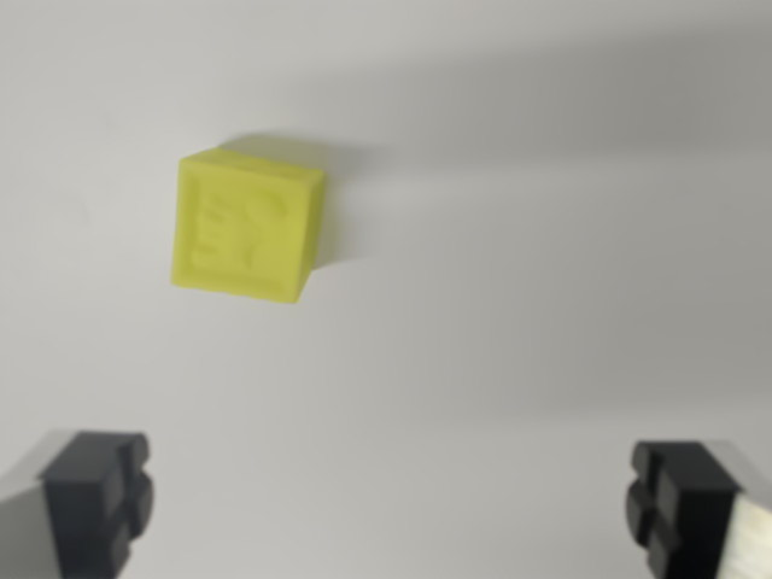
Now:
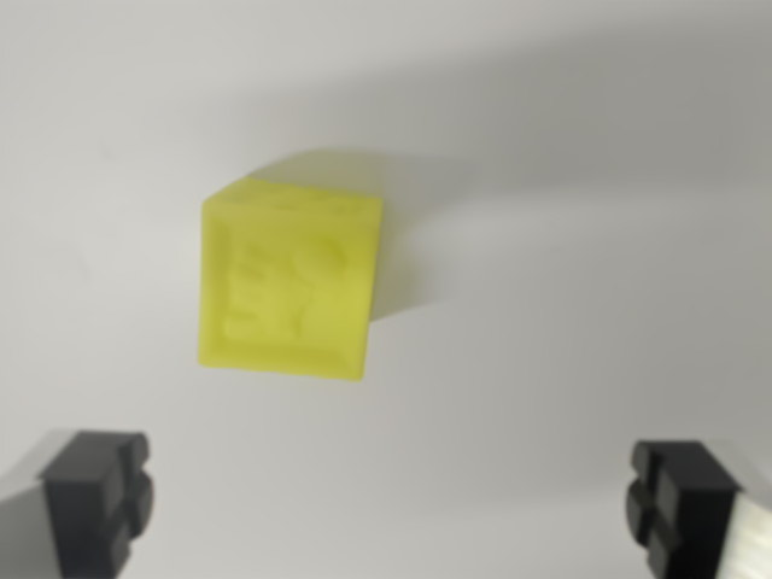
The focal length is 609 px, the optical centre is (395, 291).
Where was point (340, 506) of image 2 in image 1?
[283, 420]
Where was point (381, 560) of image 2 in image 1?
[315, 467]
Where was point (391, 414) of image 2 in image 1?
[326, 346]
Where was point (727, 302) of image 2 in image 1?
[591, 267]
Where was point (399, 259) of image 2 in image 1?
[336, 220]
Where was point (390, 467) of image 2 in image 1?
[324, 390]
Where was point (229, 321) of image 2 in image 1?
[196, 252]
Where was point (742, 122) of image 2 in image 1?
[602, 126]
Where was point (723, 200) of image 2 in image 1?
[587, 186]
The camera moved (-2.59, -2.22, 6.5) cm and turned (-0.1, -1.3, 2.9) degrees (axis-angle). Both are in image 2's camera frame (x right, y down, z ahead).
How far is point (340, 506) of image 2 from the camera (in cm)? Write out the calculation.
Match in image 1: (283, 420)
Lens distortion: small
With the camera's turn undone = (283, 420) rotated by (0.1, 1.3, -2.9) degrees = (304, 424)
Parallax in y = 424 - 506 = -82 px
Pixels from centre = 424 - 291 = 133 px
Depth = (focal length * move down - pixels from centre * move ahead) / parallax = (609 * (-2.22) - 133 * 6.5) / (-82) = (-1351.98 - 864.5) / (-82) = -2216.48 / (-82) = 27.0 cm
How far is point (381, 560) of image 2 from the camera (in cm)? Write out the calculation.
Match in image 1: (315, 467)
Lens distortion: small
With the camera's turn undone = (315, 467) rotated by (0.1, 1.3, -2.9) degrees = (338, 469)
Parallax in y = 469 - 560 = -91 px
Pixels from centre = 469 - 291 = 178 px
Depth = (focal length * move down - pixels from centre * move ahead) / parallax = (609 * (-2.22) - 178 * 6.5) / (-91) = (-1351.98 - 1157) / (-91) = -2508.98 / (-91) = 27.6 cm
